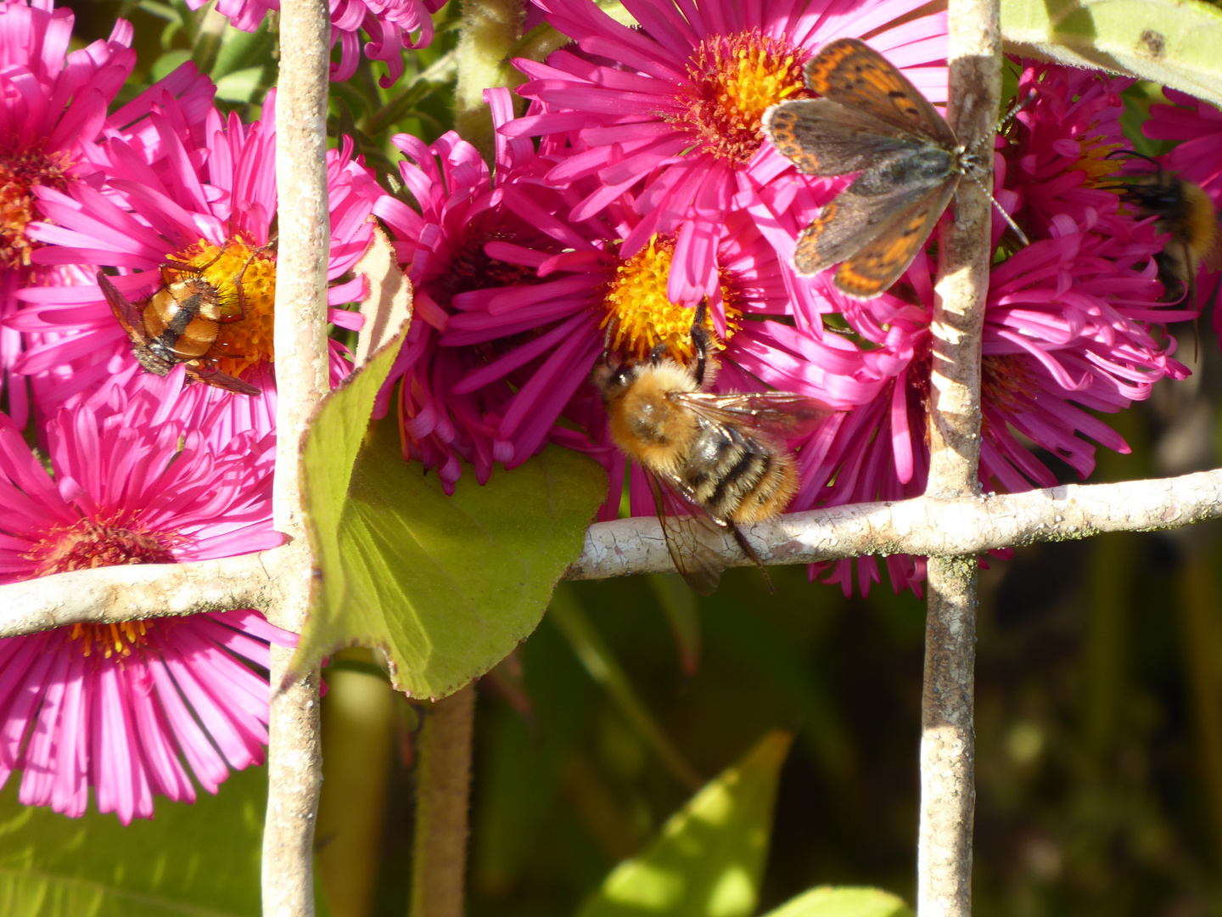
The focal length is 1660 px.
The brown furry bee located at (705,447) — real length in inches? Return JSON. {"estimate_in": 0.7}
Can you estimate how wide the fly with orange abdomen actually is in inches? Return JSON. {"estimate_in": 0.5}
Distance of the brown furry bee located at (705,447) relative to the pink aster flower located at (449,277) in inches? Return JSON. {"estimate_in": 0.9}
